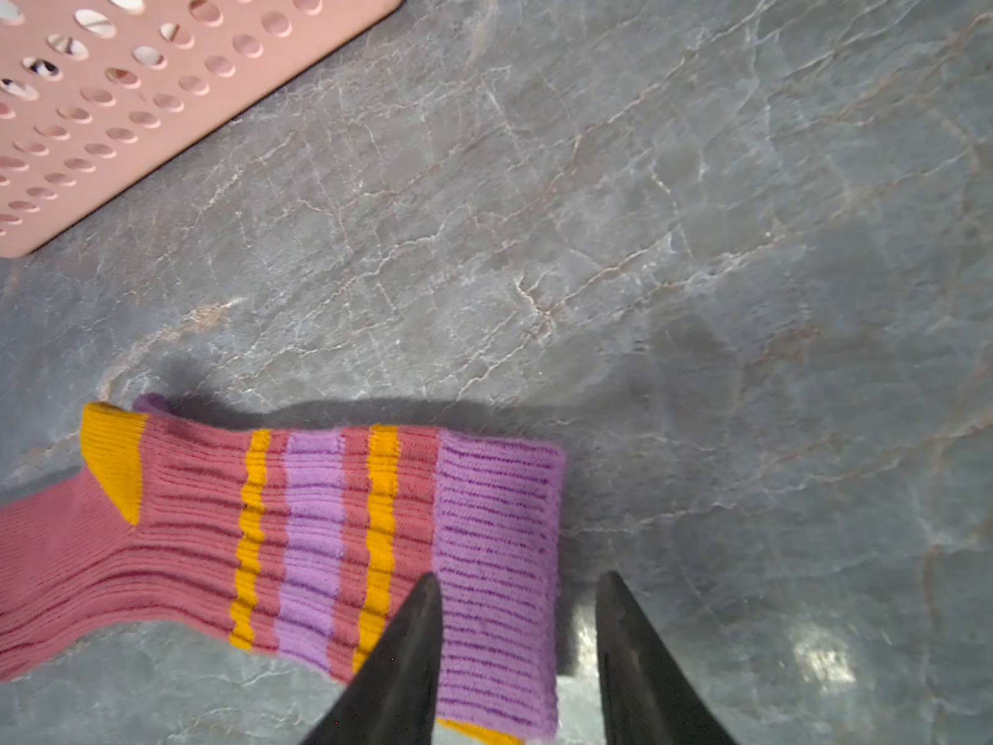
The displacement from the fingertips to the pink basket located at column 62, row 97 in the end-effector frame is 0.172 m to the left, 0.101 m up and 0.118 m forward.
